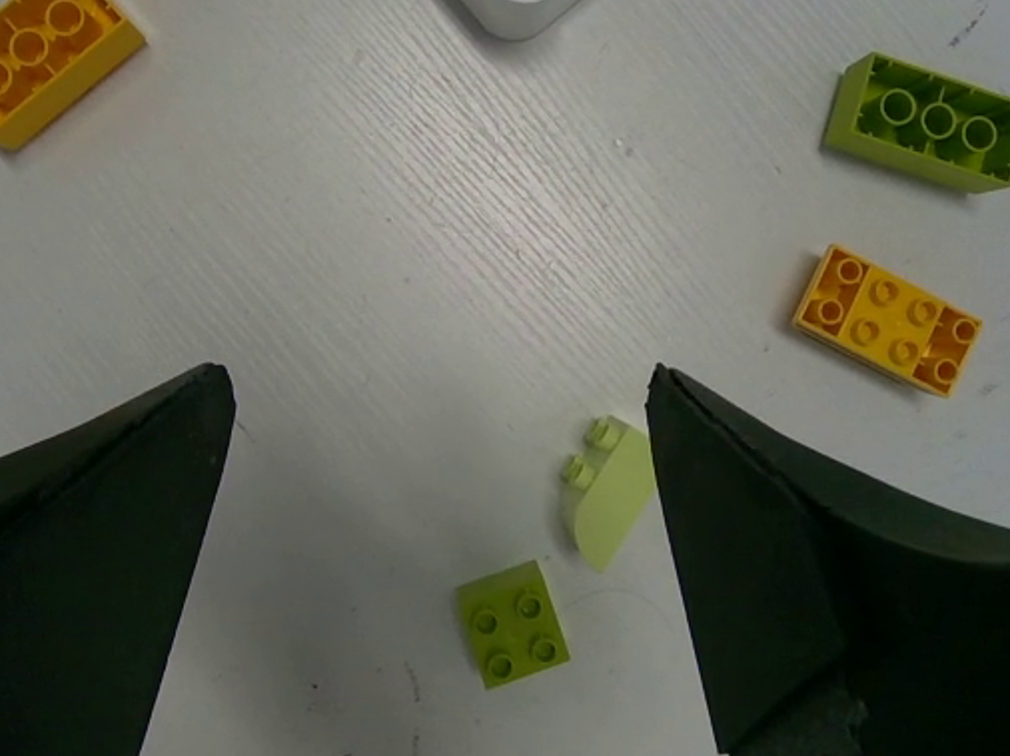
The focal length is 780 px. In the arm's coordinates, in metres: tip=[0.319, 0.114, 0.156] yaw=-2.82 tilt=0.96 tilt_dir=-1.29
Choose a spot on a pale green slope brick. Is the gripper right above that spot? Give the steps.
Pale green slope brick: at (607, 487)
Spot straight below the gripper: (430, 370)
Error right in the picture ≈ 0.059 m
Error up in the picture ≈ -0.038 m
Picture right, in the arm's axes = (cos(yaw), sin(yaw)) = (cos(-2.82), sin(-2.82)) = (-0.949, -0.316)
Picture up, in the arm's axes = (-sin(yaw), cos(yaw)) = (0.316, -0.949)
Move = error right × picture right + error up × picture up = 0.059 × (-0.949, -0.316) + (-0.038) × (0.316, -0.949) = (-0.068, 0.017) m
Target = tip + move = (0.319, 0.114) + (-0.068, 0.017) = (0.251, 0.131) m
Distance to move = √((-0.068)² + 0.017²) = 0.070 m
Lined up (within 0.02 m)? 0.070 ≥ 0.02, so no
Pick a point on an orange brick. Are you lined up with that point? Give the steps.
Orange brick: at (887, 320)
Spot straight below the gripper: (430, 370)
Error right in the picture ≈ 0.164 m
Error up in the picture ≈ 0.020 m
Picture right, in the arm's axes = (cos(yaw), sin(yaw)) = (cos(-2.82), sin(-2.82)) = (-0.949, -0.316)
Picture up, in the arm's axes = (-sin(yaw), cos(yaw)) = (0.316, -0.949)
Move = error right × picture right + error up × picture up = 0.164 × (-0.949, -0.316) + 0.020 × (0.316, -0.949) = (-0.149, -0.071) m
Target = tip + move = (0.319, 0.114) + (-0.149, -0.071) = (0.170, 0.043) m
Distance to move = √((-0.149)² + (-0.071)²) = 0.165 m
Lined up (within 0.02 m)? 0.165 ≥ 0.02, so no
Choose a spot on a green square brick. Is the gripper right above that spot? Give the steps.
Green square brick: at (511, 623)
Spot straight below the gripper: (430, 370)
Error right in the picture ≈ 0.029 m
Error up in the picture ≈ -0.087 m
Picture right, in the arm's axes = (cos(yaw), sin(yaw)) = (cos(-2.82), sin(-2.82)) = (-0.949, -0.316)
Picture up, in the arm's axes = (-sin(yaw), cos(yaw)) = (0.316, -0.949)
Move = error right × picture right + error up × picture up = 0.029 × (-0.949, -0.316) + (-0.087) × (0.316, -0.949) = (-0.055, 0.073) m
Target = tip + move = (0.319, 0.114) + (-0.055, 0.073) = (0.264, 0.187) m
Distance to move = √((-0.055)² + 0.073²) = 0.091 m
Lined up (within 0.02 m)? 0.091 ≥ 0.02, so no
